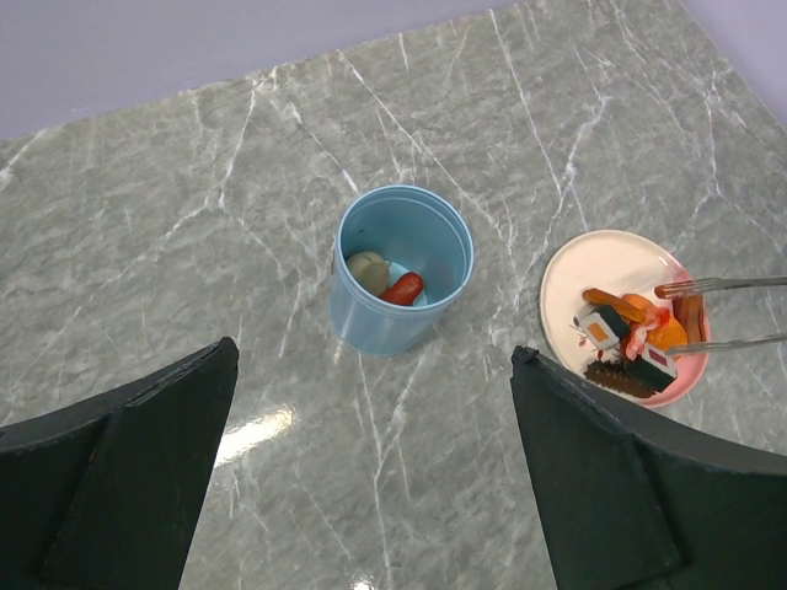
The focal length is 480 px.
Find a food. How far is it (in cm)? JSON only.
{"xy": [367, 267], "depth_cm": 45.8}
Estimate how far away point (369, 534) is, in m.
0.439
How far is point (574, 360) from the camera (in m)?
0.520
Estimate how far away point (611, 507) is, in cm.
8.2
